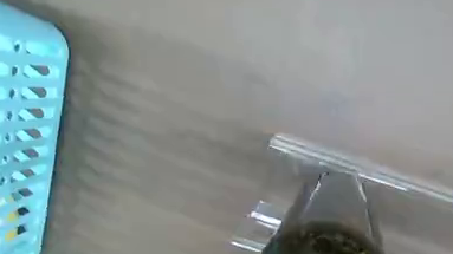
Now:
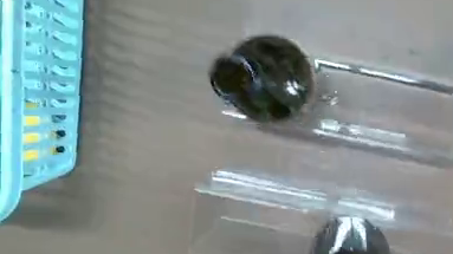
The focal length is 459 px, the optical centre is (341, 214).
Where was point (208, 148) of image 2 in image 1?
[208, 252]
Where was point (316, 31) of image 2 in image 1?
[362, 131]
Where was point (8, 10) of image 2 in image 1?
out of view
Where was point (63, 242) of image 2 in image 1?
out of view
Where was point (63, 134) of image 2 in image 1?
[26, 221]
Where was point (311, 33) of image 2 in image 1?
[355, 133]
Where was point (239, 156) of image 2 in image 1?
out of view
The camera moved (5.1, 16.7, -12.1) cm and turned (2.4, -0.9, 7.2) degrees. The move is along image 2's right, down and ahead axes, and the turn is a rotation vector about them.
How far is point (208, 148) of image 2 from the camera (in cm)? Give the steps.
In image 1: (208, 252)
Lens distortion: small
With the camera's turn undone = (208, 252) rotated by (-2.4, 0.9, -7.2) degrees = (222, 287)
Parallax in y = 287 - 148 = 139 px
Pixels from centre = 287 - 214 = 73 px
Depth = (focal length · move down - pixels from centre · move ahead) / parallax = (459 · 16.7 - 73 · (-12.1)) / 139 = (7665.3 - (-883.3)) / 139 = 8548.6 / 139 = 61.5 cm
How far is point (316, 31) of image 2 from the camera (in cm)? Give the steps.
In image 1: (362, 131)
Lens distortion: small
With the camera's turn undone = (362, 131) rotated by (-2.4, 0.9, -7.2) degrees = (360, 148)
Parallax in y = 148 - 31 = 117 px
Pixels from centre = 148 - 214 = -66 px
Depth = (focal length · move down - pixels from centre · move ahead) / parallax = (459 · 16.7 - (-66) · (-12.1)) / 117 = (7665.3 - 798.6) / 117 = 6866.7 / 117 = 58.7 cm
